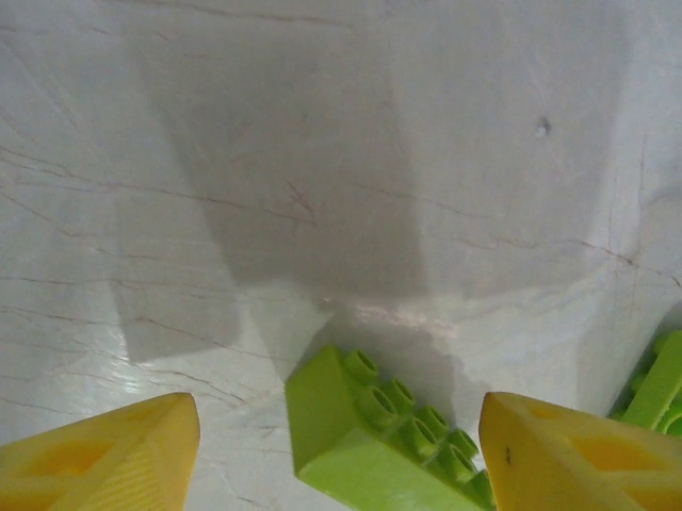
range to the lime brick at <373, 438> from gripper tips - 0.9 cm
